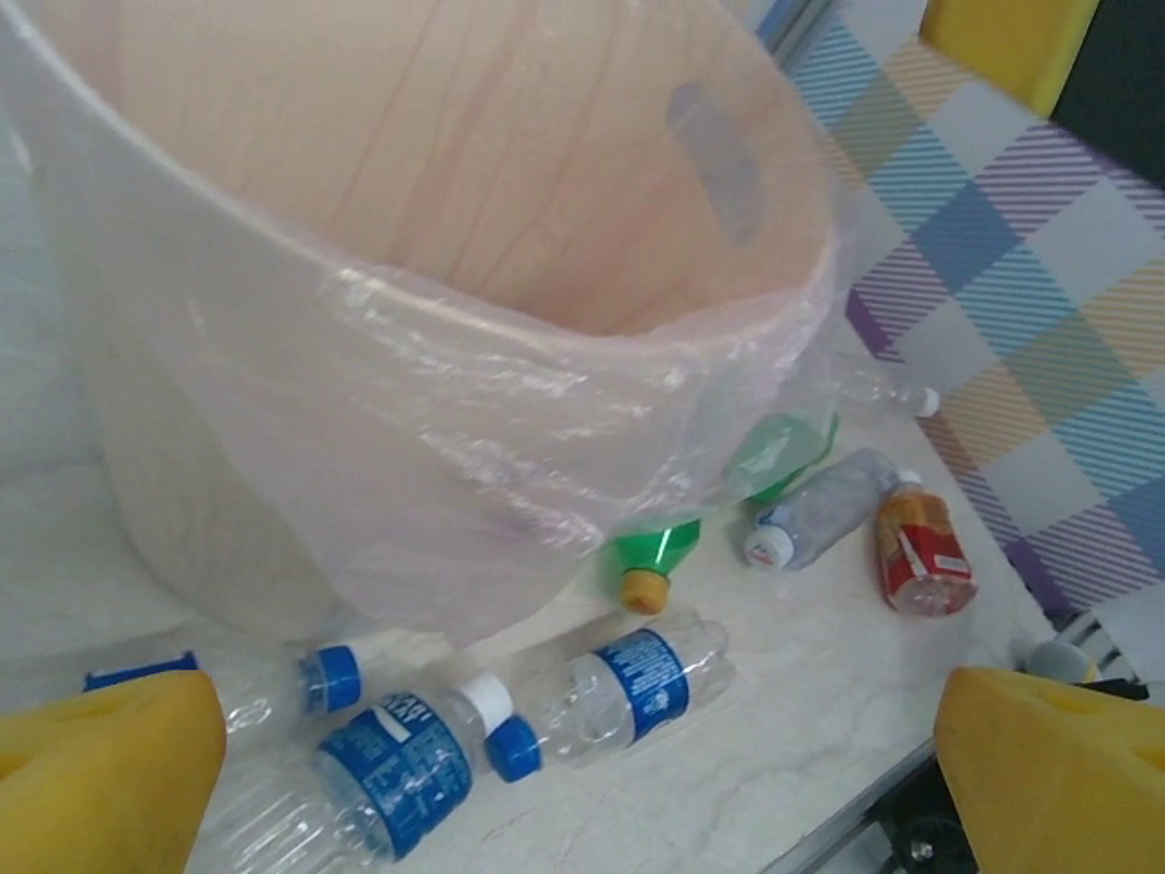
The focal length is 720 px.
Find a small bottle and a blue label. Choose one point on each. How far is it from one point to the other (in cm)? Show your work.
Small bottle: pixel (798, 528), depth: about 53.5 cm
Blue label: pixel (648, 672), depth: about 39.9 cm
Offset in the image plane: about 14.1 cm
Depth offset = 53.5 - 39.9 = 13.6 cm
Total distance = sqrt(offset in the image plane^2 + depth offset^2) = sqrt(14.1^2 + 13.6^2) = 19.6 cm
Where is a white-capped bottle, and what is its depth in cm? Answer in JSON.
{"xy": [354, 805], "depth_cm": 30.5}
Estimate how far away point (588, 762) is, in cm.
39.8
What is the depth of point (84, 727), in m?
0.07
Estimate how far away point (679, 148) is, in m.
0.33
